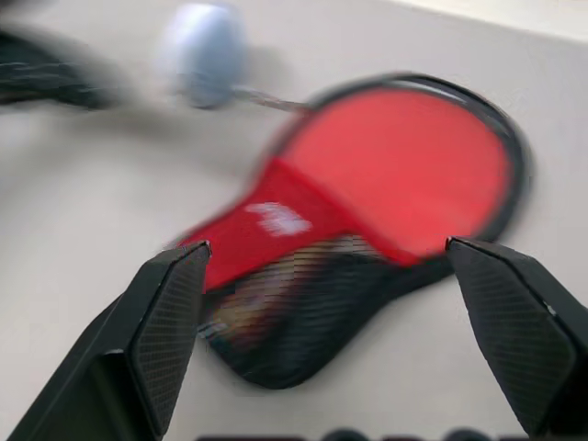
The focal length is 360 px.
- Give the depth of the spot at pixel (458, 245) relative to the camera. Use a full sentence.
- Along the camera's viewing axis, the spot at pixel (458, 245) is 10.0 cm out.
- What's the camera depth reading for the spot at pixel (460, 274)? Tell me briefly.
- The spot at pixel (460, 274) sits 9.9 cm from the camera.
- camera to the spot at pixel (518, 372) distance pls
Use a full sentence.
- Seen from the camera, the spot at pixel (518, 372) lies at a depth of 7.2 cm.
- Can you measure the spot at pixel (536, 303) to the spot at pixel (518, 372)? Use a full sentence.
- The segment joining the spot at pixel (536, 303) and the spot at pixel (518, 372) has a length of 1.6 cm.
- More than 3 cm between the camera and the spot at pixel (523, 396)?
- Yes
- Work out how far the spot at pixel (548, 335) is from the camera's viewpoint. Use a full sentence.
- Looking through the camera, the spot at pixel (548, 335) is about 6.4 cm away.
